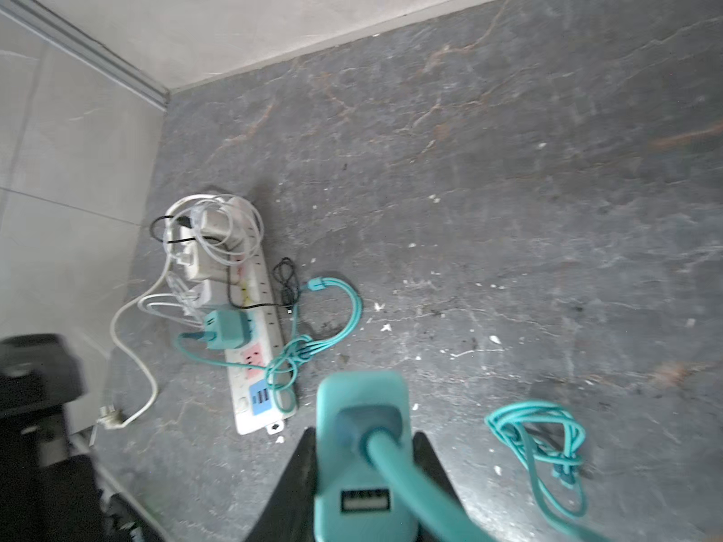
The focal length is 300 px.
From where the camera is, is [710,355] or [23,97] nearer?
[710,355]

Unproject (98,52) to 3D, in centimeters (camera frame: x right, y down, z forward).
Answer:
(-51.9, -40.6, 61.1)

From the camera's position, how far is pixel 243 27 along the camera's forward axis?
0.487m

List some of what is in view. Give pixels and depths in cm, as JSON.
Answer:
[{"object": "long white plastic power strip", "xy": [243, 415], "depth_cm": 38.3}, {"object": "small square teal plastic plug", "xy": [359, 408], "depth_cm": 8.2}]

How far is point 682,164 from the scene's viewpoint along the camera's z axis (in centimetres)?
23.2

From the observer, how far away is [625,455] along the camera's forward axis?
224 mm

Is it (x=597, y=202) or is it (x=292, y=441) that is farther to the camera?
(x=292, y=441)

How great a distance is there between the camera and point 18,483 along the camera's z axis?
14.7 centimetres

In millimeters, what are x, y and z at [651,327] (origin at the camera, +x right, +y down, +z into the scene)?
(222, 41, 227)

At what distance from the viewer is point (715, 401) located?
0.674 ft

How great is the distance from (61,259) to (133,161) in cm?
24.3

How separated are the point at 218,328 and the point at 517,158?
36.9cm

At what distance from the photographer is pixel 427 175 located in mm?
338

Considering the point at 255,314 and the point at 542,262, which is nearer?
the point at 542,262

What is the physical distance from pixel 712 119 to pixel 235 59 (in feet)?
2.123

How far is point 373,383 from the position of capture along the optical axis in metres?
0.085

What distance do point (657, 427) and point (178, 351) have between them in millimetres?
608

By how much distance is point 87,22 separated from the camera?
553mm
